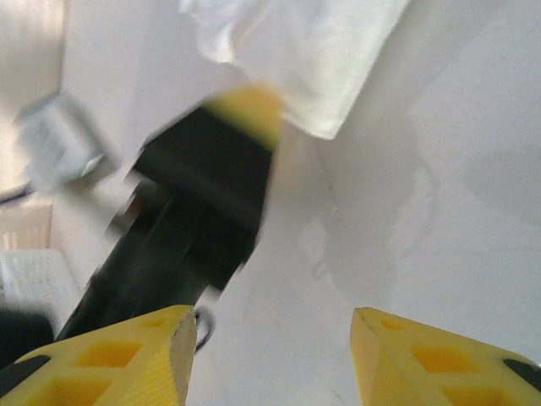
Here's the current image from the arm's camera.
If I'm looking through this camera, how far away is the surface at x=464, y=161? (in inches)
6.6 in
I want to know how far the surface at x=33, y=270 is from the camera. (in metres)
0.780 m
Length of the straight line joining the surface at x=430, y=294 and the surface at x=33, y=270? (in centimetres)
88.5 cm
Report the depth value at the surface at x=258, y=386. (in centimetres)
32.9 cm
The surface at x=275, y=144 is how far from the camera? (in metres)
0.141 m
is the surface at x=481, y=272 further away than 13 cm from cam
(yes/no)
Yes
